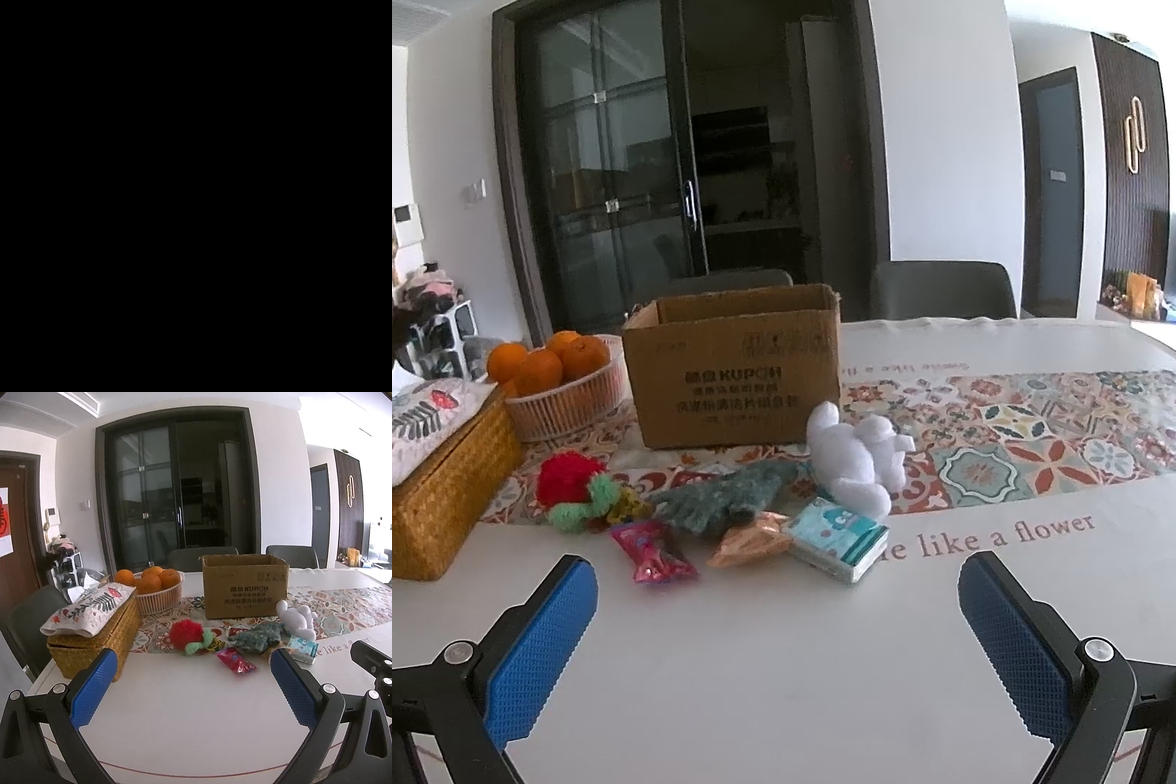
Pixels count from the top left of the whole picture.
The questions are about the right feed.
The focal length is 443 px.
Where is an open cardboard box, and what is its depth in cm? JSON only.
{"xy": [738, 380], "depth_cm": 46.2}
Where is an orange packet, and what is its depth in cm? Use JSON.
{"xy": [752, 546], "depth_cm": 32.7}
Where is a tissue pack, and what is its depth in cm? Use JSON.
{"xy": [838, 538], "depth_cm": 32.9}
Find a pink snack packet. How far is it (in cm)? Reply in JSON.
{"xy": [650, 552], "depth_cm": 33.4}
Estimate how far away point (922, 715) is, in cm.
22.3
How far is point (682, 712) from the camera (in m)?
0.24
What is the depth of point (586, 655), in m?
0.28
